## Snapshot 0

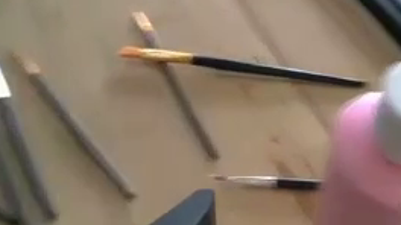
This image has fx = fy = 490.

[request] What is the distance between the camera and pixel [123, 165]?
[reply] 325 mm
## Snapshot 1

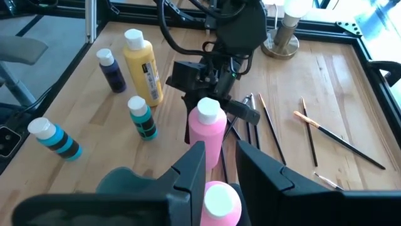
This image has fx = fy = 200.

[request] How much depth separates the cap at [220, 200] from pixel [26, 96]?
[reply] 287 mm
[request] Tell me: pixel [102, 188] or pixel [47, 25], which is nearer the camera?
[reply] Pixel [102, 188]
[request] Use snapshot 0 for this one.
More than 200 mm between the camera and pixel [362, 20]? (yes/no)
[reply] Yes
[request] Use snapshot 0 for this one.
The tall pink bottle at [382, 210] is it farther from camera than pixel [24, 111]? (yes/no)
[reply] No
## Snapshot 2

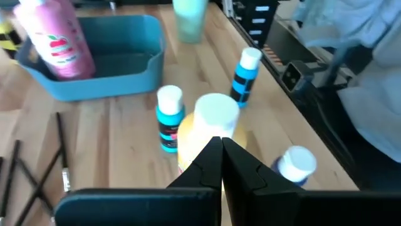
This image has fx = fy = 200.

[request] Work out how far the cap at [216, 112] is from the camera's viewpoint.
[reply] 121 mm
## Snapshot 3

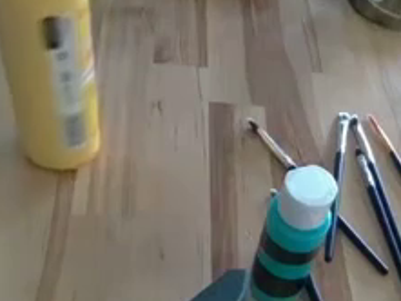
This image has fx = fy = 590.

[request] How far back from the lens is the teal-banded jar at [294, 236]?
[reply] 296 mm
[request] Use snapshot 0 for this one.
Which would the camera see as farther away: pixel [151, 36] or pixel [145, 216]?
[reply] Pixel [151, 36]
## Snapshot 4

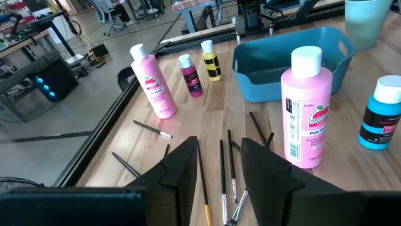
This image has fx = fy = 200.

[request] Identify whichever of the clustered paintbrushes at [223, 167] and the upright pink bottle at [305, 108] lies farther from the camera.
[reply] The clustered paintbrushes
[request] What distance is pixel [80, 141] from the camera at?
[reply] 2040 mm
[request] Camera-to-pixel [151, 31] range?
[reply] 4522 mm
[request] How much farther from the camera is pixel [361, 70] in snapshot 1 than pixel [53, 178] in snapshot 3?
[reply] 117 mm
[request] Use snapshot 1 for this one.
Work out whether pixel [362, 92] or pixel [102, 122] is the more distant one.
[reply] Pixel [362, 92]
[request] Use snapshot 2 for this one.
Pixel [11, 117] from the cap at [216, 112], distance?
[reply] 345 mm
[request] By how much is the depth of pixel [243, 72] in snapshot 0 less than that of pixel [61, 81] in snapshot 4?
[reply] 2704 mm
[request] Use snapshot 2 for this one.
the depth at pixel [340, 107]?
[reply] 649 mm
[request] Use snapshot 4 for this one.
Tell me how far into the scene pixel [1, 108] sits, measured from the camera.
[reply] 2724 mm
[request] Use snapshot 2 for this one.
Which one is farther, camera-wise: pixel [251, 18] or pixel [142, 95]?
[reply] Pixel [251, 18]
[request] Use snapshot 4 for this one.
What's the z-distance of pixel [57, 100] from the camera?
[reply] 3040 mm
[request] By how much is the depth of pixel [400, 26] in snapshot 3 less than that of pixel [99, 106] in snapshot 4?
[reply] 1986 mm
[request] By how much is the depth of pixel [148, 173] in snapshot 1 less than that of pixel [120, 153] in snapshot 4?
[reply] 56 mm
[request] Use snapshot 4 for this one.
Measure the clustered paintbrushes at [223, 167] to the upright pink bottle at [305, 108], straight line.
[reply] 155 mm
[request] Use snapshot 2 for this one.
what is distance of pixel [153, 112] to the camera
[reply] 331 mm
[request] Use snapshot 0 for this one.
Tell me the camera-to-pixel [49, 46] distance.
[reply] 397 mm
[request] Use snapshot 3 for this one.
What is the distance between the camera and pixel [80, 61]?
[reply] 351 mm
